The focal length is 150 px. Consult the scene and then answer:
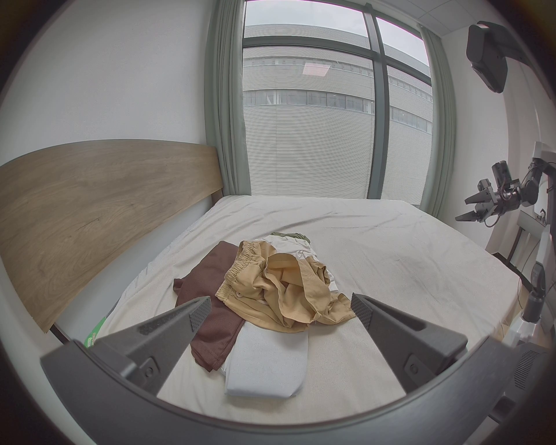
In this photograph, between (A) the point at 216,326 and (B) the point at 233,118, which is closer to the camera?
(A) the point at 216,326

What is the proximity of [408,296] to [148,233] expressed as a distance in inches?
38.60

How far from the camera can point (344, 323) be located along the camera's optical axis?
12.21 inches

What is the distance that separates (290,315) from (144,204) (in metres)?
0.67

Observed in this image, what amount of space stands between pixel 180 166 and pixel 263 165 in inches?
32.72

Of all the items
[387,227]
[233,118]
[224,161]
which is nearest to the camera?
[387,227]

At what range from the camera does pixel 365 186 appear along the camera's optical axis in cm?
152.4

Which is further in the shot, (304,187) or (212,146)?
(304,187)

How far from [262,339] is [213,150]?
1369 millimetres

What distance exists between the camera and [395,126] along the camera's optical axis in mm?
1164

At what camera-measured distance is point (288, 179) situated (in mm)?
1472

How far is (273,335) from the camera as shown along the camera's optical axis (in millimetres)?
276

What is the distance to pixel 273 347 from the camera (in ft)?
0.81

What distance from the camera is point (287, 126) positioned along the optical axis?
1.29m

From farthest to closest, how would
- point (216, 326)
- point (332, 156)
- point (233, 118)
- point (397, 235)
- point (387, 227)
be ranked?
1. point (332, 156)
2. point (233, 118)
3. point (387, 227)
4. point (397, 235)
5. point (216, 326)

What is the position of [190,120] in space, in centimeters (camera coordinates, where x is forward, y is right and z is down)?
(87.6, -64.5, -75.3)

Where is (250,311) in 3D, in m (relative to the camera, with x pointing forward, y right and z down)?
(0.307, -0.061, 0.200)

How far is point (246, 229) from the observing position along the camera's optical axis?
761mm

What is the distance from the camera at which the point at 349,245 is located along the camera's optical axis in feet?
2.07

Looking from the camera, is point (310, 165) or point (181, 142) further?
point (310, 165)

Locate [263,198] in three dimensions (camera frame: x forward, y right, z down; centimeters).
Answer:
(130.0, -13.0, -20.8)

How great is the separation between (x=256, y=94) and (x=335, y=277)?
5.315ft

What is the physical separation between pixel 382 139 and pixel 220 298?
1.79m
